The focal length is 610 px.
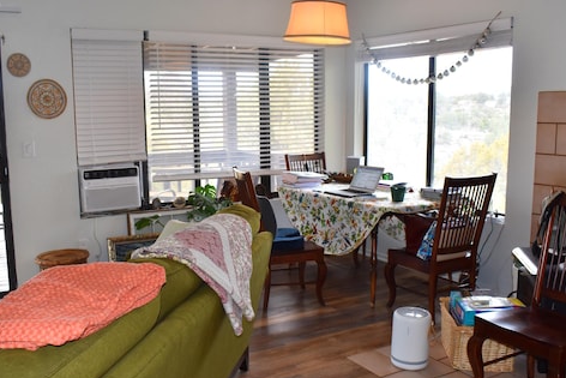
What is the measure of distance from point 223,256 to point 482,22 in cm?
323

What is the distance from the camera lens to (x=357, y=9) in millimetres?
5863

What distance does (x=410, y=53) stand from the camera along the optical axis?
5268mm

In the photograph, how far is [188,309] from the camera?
2.03m

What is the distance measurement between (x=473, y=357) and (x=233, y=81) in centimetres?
346

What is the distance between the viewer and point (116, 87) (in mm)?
4995

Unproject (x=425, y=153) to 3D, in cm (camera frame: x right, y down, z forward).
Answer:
(123, -31, 534)

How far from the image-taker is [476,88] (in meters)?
4.86

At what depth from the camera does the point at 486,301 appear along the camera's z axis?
3399mm

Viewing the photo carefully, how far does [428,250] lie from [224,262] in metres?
2.05

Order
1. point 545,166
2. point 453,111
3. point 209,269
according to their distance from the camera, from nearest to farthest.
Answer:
point 209,269, point 545,166, point 453,111

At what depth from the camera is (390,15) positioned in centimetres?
552

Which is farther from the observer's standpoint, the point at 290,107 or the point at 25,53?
the point at 290,107

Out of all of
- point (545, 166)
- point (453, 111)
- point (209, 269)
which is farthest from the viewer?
point (453, 111)

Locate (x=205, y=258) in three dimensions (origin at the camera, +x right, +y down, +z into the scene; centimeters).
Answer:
(-29, 26, 225)

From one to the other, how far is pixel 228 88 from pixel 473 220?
2.56 metres

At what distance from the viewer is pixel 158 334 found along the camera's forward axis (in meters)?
1.79

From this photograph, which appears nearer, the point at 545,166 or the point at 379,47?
the point at 545,166

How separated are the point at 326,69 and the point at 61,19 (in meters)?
2.53

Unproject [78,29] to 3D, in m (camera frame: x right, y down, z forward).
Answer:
(-1.60, -1.25, 4.77)

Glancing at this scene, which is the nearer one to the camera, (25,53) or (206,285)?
(206,285)

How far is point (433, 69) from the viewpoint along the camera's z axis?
520 cm

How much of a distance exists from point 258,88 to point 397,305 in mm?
2442
